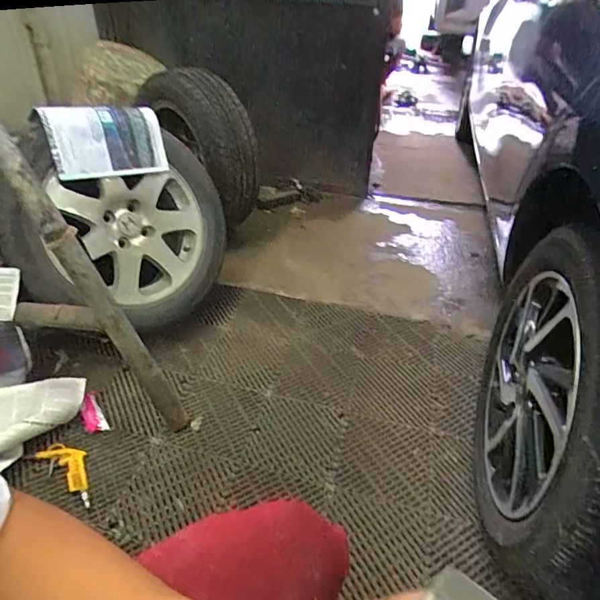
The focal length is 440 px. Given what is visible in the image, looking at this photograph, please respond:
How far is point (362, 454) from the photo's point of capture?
0.990 metres

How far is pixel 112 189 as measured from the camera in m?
1.076

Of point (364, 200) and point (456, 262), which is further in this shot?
point (364, 200)

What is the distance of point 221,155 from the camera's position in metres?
1.560

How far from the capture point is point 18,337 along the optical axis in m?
1.011

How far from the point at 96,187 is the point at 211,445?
661mm

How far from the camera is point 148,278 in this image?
3.752ft

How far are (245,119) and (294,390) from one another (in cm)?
88.5

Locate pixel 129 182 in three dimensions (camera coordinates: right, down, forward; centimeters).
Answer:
(-42.4, -29.2, 110.3)

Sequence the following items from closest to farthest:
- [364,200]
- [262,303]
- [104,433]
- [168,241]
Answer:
[104,433] → [168,241] → [262,303] → [364,200]

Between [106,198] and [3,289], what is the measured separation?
306 millimetres

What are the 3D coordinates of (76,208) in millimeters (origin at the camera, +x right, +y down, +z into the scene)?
(-521, -214, 1034)

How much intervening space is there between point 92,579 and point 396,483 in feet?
2.399

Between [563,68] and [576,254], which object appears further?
[563,68]

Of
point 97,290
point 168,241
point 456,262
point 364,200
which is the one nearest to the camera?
point 97,290

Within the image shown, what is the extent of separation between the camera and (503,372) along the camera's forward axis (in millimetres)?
895

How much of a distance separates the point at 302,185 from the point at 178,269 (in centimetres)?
95.5

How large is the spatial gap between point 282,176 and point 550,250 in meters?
1.289

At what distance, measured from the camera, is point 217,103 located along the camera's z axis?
137.9cm

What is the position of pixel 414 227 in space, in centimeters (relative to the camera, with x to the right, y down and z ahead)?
(50.7, -32.2, 196.0)

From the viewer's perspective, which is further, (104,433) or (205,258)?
(205,258)

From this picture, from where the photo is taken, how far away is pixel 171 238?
1200 millimetres

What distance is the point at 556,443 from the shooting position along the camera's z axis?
604mm
